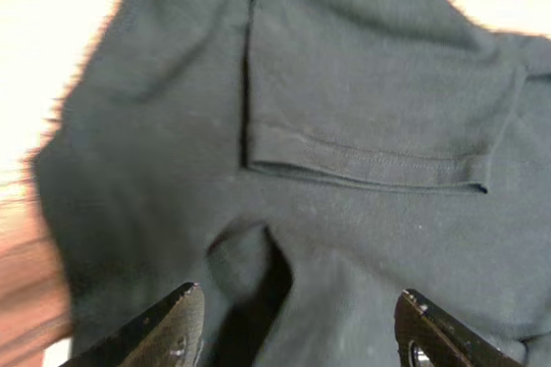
What is the current distance between the fingertips and the black fabric at pixel <546, 204>? No need to be exact. -> 214 mm
How far above or below the gripper's pointing line does the short sleeve at pixel <371, 102> sit in the in-hand camera? No need to be exact. -> Up by 33 mm
Approach-axis distance from fingertips to the short sleeve at pixel <371, 102>, please. No need to be exact. -> 111 mm
Where does the short sleeve at pixel <371, 102> sit laterally compared with the fingertips? No need to be exact. -> Right by 38 mm
